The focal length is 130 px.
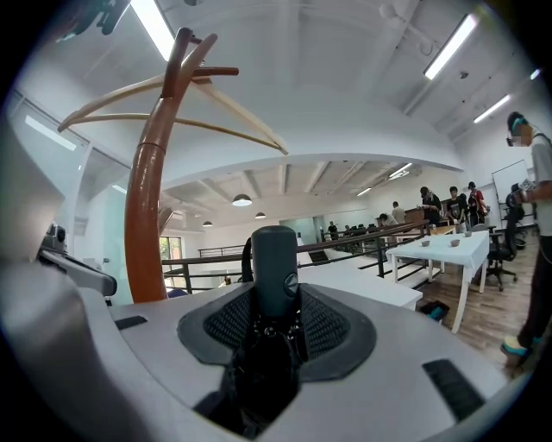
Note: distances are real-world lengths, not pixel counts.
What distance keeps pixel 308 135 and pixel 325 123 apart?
1.433 ft

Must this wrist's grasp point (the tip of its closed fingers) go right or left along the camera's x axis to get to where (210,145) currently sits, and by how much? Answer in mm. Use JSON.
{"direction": "left", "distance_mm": 1006}

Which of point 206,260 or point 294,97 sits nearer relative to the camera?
point 206,260

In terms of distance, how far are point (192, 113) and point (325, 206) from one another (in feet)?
20.23

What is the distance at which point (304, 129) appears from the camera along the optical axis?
5.543 feet

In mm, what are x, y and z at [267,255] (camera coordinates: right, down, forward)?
(-8, 28, 101)

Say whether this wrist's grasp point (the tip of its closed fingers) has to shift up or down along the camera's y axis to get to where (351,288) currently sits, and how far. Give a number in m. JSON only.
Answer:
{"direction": "down", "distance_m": 0.374}

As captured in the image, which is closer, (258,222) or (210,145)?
(210,145)

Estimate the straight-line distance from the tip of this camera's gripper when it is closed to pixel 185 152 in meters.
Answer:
2.41

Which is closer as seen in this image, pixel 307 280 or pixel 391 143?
pixel 307 280

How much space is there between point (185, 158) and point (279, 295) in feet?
7.69

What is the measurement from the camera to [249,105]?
1.74m

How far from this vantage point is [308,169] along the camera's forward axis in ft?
15.80

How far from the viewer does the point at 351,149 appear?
1.65m

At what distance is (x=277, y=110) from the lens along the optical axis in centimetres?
173.4

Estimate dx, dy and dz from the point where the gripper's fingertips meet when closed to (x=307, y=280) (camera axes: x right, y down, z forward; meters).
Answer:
(0.247, 0.445, 0.886)

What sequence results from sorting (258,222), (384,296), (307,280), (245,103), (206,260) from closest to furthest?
1. (384,296)
2. (307,280)
3. (206,260)
4. (245,103)
5. (258,222)

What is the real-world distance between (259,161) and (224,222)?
519.3 cm

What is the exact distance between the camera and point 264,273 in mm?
99

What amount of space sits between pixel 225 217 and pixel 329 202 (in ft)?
17.30

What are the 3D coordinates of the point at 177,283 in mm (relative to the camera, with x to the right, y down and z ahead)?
(-4339, 2756, 4487)

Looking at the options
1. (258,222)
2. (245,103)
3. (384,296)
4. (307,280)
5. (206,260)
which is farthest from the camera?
(258,222)

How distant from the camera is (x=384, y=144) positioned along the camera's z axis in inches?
65.91

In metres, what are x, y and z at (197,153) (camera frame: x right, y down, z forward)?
(-1.216, -1.001, 1.661)

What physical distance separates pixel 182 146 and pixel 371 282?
2.87 metres

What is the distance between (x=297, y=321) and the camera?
0.10 metres

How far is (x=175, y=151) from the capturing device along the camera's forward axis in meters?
1.68
